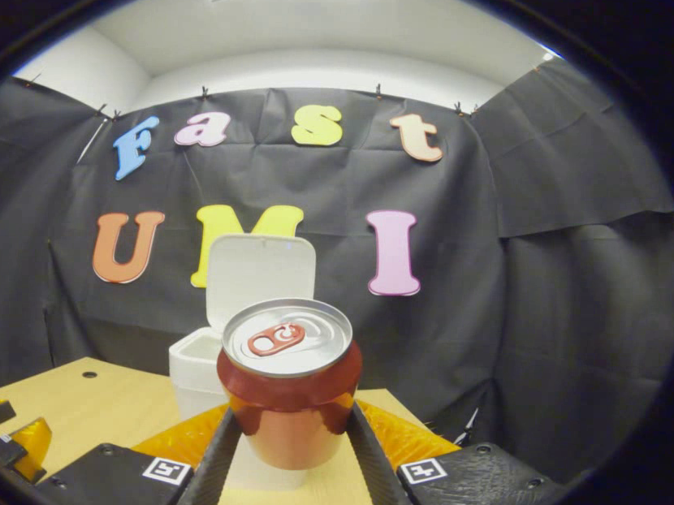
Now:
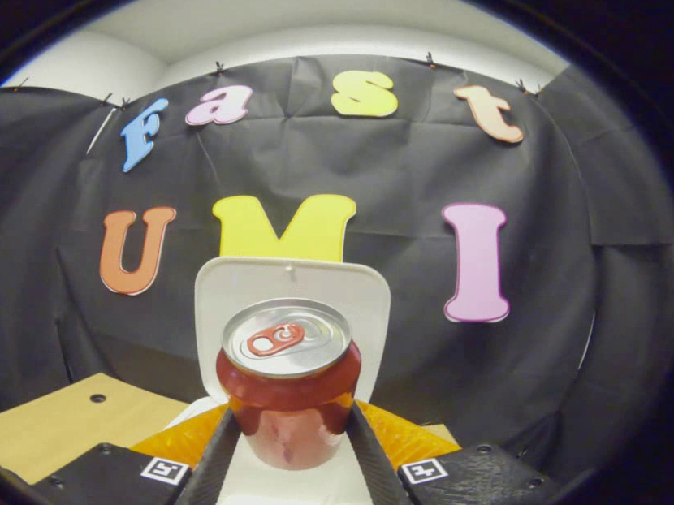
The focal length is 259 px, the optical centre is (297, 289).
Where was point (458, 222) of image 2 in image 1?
[377, 224]
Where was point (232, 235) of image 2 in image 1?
[211, 235]
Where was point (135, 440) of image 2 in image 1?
[128, 401]
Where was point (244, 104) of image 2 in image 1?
[224, 130]
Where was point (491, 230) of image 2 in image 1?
[403, 229]
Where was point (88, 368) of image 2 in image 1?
[71, 348]
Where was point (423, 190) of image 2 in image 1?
[354, 201]
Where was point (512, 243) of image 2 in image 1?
[423, 238]
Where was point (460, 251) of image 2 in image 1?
[378, 245]
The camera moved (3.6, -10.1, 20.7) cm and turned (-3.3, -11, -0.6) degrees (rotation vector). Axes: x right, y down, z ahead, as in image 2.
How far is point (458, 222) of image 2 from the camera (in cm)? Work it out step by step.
Match in image 1: (377, 224)
Lens distortion: too large to triangulate
Depth ≈ 49.7 cm
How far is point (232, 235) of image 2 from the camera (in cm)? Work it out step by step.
Match in image 1: (211, 235)
Lens distortion: too large to triangulate
Depth ≈ 61.5 cm
